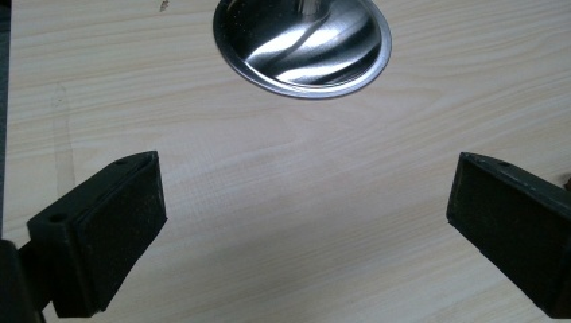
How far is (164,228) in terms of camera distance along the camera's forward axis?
0.17 meters

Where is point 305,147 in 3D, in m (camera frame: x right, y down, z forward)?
(0.013, -0.010, 0.199)

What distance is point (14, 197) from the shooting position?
16.7cm

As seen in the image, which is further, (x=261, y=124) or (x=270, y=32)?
(x=270, y=32)

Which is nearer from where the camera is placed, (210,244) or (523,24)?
(210,244)

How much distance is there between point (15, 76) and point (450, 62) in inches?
12.99

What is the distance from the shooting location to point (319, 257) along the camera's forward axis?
16.9 centimetres

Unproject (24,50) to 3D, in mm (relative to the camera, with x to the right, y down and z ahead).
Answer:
(-188, -80, 209)

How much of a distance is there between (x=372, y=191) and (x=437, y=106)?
93mm

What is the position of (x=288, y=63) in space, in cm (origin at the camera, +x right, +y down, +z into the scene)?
(0.2, -7.4, 22.1)

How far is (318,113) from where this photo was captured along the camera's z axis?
211 mm

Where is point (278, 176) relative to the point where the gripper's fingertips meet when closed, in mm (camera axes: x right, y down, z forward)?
(-15, 8, 76)

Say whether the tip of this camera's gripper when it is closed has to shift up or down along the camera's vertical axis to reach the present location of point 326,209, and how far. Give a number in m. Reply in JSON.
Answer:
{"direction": "down", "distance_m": 0.028}

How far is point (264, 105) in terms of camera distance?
209 millimetres

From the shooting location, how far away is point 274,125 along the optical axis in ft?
0.67

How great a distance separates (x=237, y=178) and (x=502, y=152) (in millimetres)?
193

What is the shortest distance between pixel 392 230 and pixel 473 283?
0.179ft

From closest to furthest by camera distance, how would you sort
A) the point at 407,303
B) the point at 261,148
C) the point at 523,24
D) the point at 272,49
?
1. the point at 407,303
2. the point at 261,148
3. the point at 272,49
4. the point at 523,24

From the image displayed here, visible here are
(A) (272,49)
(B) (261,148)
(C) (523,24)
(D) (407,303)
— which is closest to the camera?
(D) (407,303)

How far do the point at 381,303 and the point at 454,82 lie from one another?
183 millimetres

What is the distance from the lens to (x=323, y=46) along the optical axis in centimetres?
22.9

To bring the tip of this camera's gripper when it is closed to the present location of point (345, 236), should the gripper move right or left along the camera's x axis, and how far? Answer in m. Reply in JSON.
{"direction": "right", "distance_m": 0.026}

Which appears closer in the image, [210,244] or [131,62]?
[210,244]

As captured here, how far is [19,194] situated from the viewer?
16.7 centimetres

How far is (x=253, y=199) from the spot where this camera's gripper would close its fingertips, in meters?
0.08

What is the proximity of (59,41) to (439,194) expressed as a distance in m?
0.29

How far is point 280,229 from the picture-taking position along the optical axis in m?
0.17
